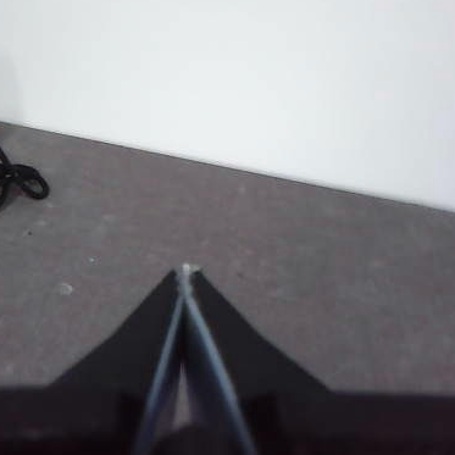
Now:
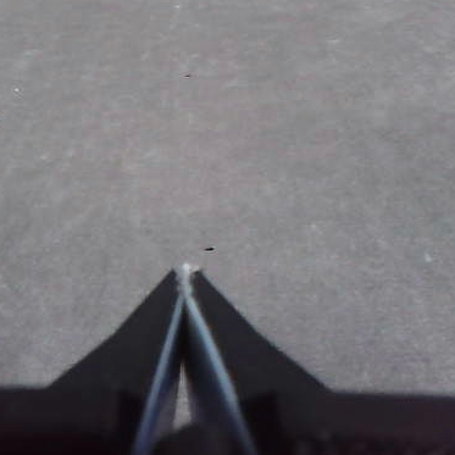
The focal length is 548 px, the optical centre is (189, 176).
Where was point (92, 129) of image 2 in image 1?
hidden
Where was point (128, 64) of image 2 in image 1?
[189, 249]
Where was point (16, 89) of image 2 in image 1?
[91, 259]
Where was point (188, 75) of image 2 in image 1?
[240, 274]
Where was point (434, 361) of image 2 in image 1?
out of view
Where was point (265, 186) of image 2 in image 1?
hidden
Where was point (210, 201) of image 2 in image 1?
hidden
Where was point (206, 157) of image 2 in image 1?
hidden
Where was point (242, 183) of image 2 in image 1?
hidden
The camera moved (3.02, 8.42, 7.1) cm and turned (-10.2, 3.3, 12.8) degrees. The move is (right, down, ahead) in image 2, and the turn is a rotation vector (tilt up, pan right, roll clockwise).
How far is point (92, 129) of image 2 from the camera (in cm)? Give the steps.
In image 1: hidden, so can't triangulate
Depth: about 42.2 cm
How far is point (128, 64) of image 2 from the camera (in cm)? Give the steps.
In image 1: (189, 249)
Lens distortion: small
With the camera's turn undone = (189, 249) rotated by (10.2, -3.3, -12.8) degrees = (163, 154)
Disparity in y = 154 - 64 = 90 px
Pixels from centre = 154 - 176 = -22 px
Depth = (focal length * move down - pixels from centre * move ahead) / disparity = (548 * 8.42 - (-22) * 7.1) / 90 = (4614.16 - (-156.2)) / 90 = 4770.36 / 90 = 53.0 cm
